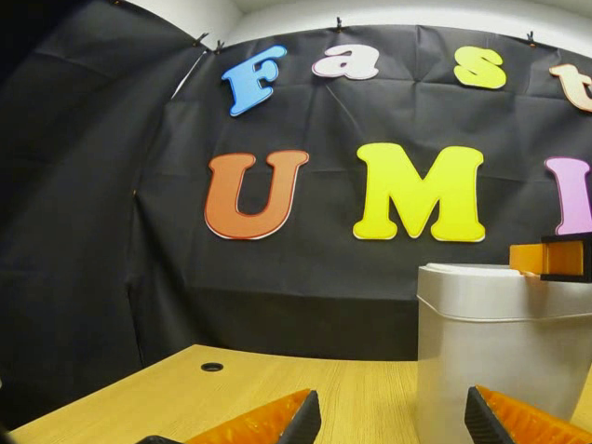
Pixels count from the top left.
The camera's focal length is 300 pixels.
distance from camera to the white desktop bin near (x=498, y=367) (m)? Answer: The depth is 0.169 metres.
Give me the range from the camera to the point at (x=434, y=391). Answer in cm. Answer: That's 21.4 centimetres.
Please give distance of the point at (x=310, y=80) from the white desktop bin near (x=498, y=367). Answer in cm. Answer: roughly 95.3 centimetres
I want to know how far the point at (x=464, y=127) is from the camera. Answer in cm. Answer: 70.1 centimetres.
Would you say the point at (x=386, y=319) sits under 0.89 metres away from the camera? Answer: yes
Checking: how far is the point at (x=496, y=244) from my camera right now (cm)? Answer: Estimated at 59.7 centimetres.
